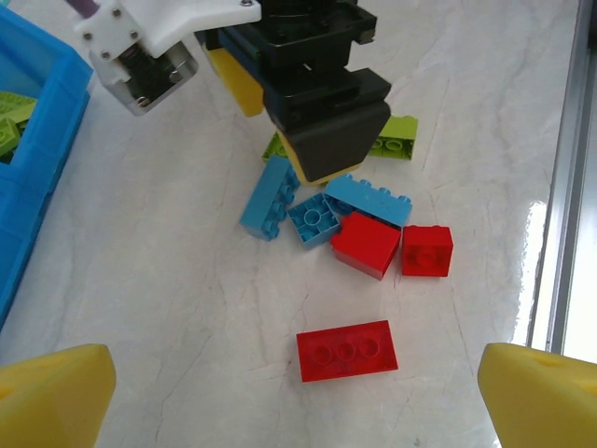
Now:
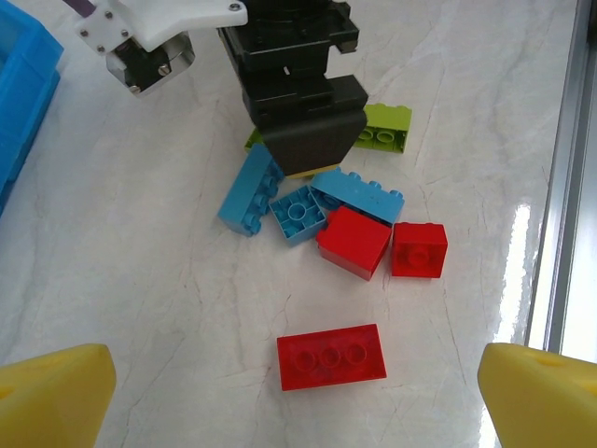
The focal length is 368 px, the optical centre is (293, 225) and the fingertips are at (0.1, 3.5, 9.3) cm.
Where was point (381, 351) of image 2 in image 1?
[392, 345]
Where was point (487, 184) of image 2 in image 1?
[491, 187]
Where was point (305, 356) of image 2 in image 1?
[323, 351]
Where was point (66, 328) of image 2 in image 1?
[103, 327]
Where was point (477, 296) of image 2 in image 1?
[483, 293]
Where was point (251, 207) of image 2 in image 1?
[270, 214]
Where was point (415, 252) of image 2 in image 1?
[423, 253]
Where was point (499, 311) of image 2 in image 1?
[504, 307]
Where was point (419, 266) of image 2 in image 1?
[427, 266]
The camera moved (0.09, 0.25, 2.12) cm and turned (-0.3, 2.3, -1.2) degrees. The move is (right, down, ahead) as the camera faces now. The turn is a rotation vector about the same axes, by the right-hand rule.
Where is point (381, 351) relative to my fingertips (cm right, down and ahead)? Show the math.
In image 1: (392, 345)
Lens distortion: small
With the camera's turn undone = (392, 345) rotated by (0.3, -2.3, 1.2) degrees = (374, 344)
Parallax in x = 374 - 381 = -7 px, too small to triangulate
Estimated depth: about 22.1 cm
Right of the camera = (x - centre x) * depth / focal length = (381 - 293) * 22.1 / 368 = 5.3 cm
Down from the camera = (y - centre y) * depth / focal length = (351 - 225) * 22.1 / 368 = 7.6 cm
From the fingertips = (right, down, depth) - fingertips = (5.3, 7.6, 22.1) - (0.1, 3.5, 9.3) = (5.2, 4.1, 12.8) cm
Between the fingers? no
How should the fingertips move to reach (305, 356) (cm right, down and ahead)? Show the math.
In image 1: (323, 351)
Lens distortion: small
With the camera's turn undone = (323, 351) rotated by (0.3, -2.3, 1.2) degrees = (306, 349)
Parallax in y = 349 - 356 = -7 px, too small to triangulate
Estimated depth: about 22.7 cm
Right of the camera = (x - centre x) * depth / focal length = (305 - 293) * 22.7 / 368 = 0.7 cm
Down from the camera = (y - centre y) * depth / focal length = (356 - 225) * 22.7 / 368 = 8.1 cm
From the fingertips = (right, down, depth) - fingertips = (0.7, 8.1, 22.7) - (0.1, 3.5, 9.3) = (0.6, 4.6, 13.4) cm
Between the fingers? no
